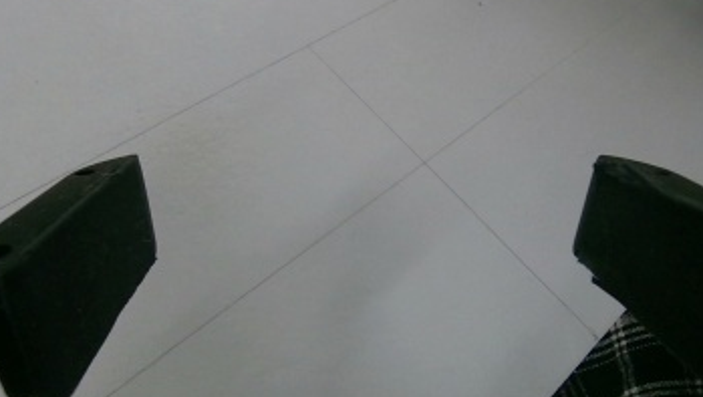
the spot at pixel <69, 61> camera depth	218 millimeters.
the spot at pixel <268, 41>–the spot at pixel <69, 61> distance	102 millimeters.
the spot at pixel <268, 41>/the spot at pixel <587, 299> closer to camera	The spot at pixel <587, 299>.
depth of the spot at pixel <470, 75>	246 millimeters.
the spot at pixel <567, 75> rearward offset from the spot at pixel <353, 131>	36 millimeters.
